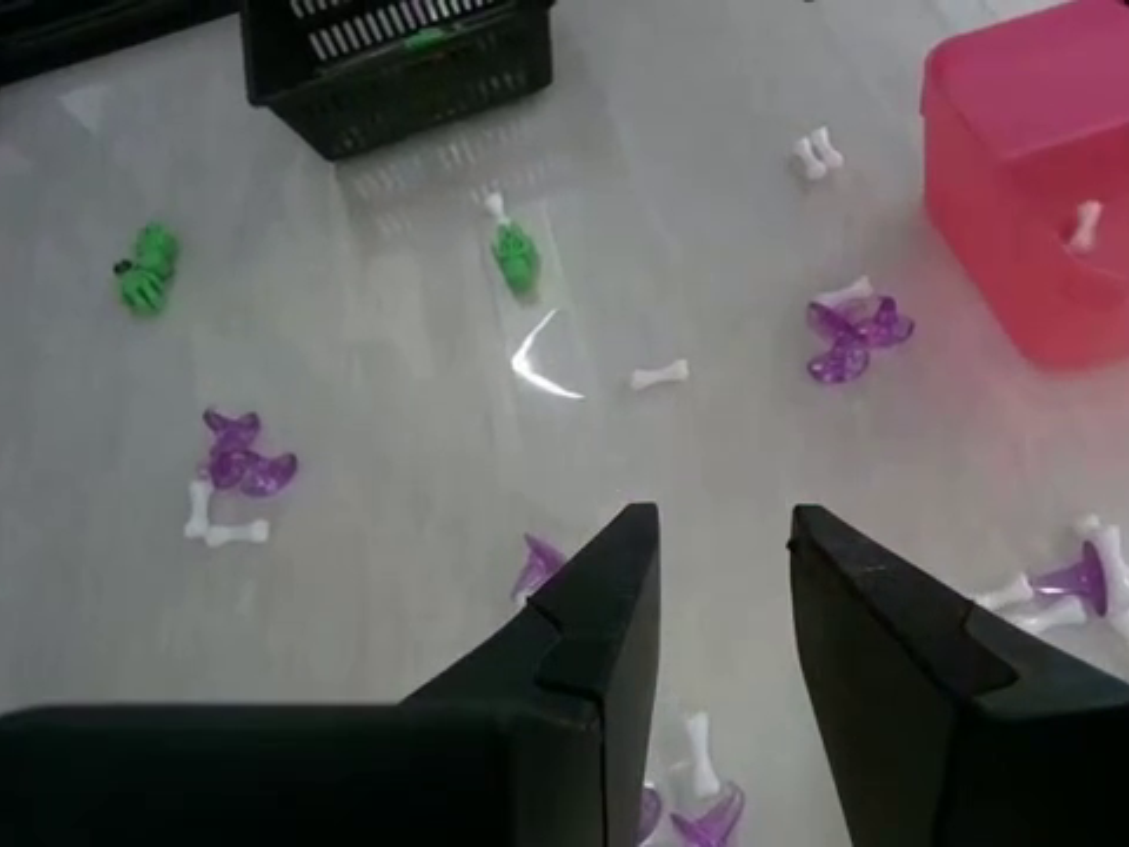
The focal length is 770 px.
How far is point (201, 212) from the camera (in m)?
0.407
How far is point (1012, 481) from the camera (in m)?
0.270
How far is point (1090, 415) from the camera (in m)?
0.278
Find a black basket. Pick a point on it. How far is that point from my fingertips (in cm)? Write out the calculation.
Where the fingertips would meet: at (744, 549), depth ≈ 10.9 cm
Black basket: at (372, 69), depth ≈ 36.5 cm
Ahead = object depth − fingertip depth = 36.5 − 10.9 = 25.6 cm
Right of the fingertips ≈ -15.3 cm
Down from the fingertips ≈ -18.6 cm
Distance = √(ahead² + right² + down²) = √(25.6² + (-15.3)² + (-18.6)²) = 35.1 cm
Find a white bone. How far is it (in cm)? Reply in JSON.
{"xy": [669, 375], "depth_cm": 31.1}
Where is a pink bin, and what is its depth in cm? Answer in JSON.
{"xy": [1109, 107], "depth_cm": 33.3}
